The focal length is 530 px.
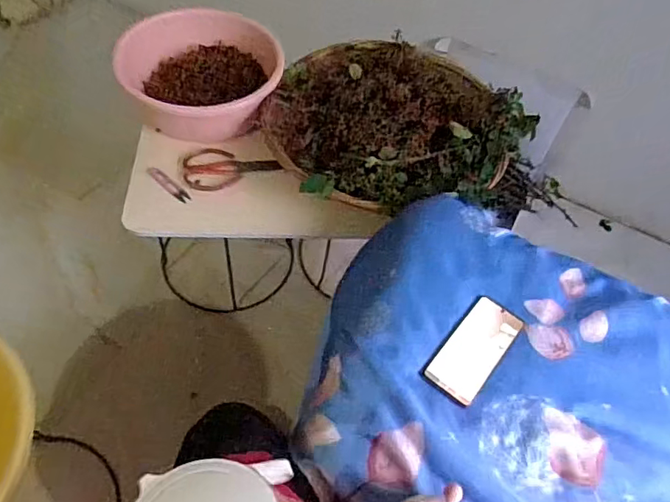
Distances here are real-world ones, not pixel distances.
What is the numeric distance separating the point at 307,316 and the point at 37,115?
3.838 feet

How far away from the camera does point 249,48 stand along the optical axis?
113.1cm

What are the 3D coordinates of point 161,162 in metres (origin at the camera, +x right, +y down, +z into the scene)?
(-0.331, -0.169, 1.031)

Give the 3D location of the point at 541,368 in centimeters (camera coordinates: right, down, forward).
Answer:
(28.2, 16.1, 71.5)

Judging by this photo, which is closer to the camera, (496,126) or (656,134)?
(496,126)

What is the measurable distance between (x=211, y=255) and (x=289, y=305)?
0.236 m

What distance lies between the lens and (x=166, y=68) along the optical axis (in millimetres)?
1104

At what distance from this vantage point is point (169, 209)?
99.2cm

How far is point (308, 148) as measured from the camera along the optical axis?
1021 mm

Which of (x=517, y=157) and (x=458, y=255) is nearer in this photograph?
(x=458, y=255)

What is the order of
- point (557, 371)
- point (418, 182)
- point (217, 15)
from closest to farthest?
point (557, 371) < point (418, 182) < point (217, 15)

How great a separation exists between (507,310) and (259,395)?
707mm

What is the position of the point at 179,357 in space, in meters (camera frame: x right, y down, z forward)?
(-0.377, 0.259, 1.312)

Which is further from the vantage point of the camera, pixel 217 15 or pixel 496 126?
pixel 217 15

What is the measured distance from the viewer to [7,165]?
1644 millimetres

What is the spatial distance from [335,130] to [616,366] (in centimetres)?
62.3

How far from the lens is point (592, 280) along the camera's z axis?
797 millimetres

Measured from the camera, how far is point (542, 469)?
645 millimetres

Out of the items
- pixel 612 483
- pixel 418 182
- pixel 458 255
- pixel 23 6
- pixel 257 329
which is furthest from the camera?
pixel 23 6

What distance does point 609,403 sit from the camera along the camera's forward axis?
2.242 feet

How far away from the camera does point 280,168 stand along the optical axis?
1026mm

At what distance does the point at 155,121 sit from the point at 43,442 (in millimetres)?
665

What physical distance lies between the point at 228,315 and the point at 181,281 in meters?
0.150
